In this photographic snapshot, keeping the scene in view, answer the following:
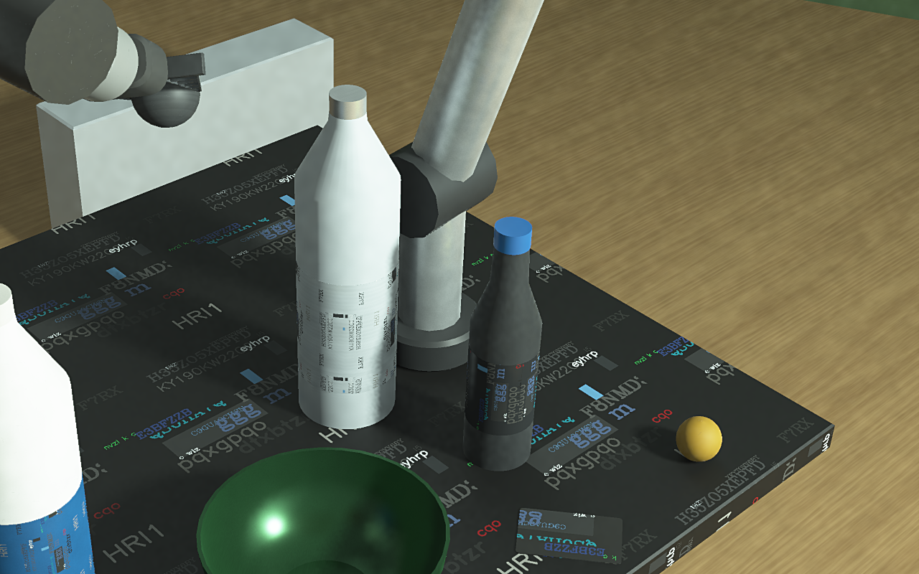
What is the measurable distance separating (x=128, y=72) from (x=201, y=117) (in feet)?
5.759

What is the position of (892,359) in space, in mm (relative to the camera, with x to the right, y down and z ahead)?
(797, 133, 2793)

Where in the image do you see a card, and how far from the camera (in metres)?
(569, 536), 1.250 metres

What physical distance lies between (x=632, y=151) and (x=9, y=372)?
8.358 feet

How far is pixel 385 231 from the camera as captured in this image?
4.106ft

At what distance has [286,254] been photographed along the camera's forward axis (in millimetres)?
1579

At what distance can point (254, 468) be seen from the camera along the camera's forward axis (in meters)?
1.196

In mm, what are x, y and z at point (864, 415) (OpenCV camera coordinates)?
(706, 225, 2652)

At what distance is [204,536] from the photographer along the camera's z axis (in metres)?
1.145

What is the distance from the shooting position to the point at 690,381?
143.1 centimetres

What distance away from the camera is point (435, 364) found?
55.75 inches

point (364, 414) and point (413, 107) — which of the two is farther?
point (413, 107)

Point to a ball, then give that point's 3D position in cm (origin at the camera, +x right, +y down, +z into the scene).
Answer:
(698, 438), at (20.7, 13.1, 131.1)

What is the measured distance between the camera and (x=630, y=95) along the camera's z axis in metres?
3.626

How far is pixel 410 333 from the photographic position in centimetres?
141.5

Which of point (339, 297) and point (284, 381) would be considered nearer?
point (339, 297)

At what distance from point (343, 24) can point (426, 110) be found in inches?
104.31

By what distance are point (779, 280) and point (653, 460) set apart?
172.7cm

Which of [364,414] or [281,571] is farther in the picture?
[364,414]
